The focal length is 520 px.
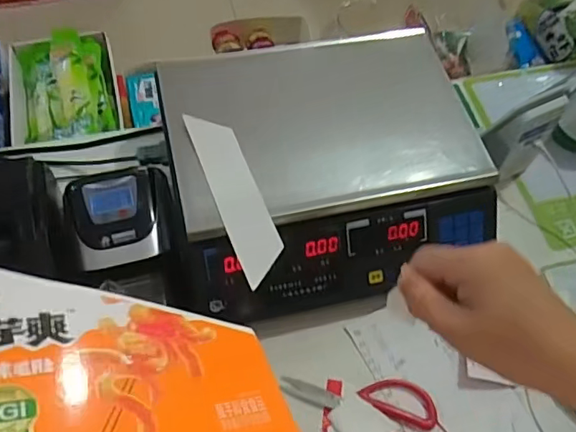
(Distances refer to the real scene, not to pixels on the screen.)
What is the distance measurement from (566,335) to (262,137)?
0.423 metres

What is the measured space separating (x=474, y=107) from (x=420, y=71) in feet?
0.605

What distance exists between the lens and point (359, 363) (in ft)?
1.893

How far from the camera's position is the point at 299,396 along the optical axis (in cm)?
55.9

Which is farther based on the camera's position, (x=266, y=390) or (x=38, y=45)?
(x=38, y=45)

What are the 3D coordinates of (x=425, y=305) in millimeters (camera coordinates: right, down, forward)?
(79, 52, 302)

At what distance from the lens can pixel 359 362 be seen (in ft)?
1.896

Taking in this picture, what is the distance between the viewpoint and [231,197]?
1.738 ft

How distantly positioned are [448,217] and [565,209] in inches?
8.23

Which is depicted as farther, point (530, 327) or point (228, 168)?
point (228, 168)

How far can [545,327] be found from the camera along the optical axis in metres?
0.269

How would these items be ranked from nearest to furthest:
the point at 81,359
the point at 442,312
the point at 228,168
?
the point at 81,359, the point at 442,312, the point at 228,168

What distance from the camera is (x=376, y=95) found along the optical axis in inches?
24.89

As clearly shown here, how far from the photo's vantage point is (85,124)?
2.575 ft

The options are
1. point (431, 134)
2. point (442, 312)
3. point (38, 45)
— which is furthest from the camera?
point (38, 45)

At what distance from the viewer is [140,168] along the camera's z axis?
62.4cm

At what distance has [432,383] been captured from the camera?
0.563 metres

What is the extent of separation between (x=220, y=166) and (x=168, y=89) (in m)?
0.127

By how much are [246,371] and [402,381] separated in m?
0.358

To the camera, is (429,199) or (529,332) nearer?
(529,332)

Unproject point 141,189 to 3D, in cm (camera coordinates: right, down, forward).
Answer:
(-16.4, -3.0, 58.4)

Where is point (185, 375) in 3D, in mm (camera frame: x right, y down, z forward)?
(-47, 74, 242)

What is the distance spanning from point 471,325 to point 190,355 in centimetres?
15.1
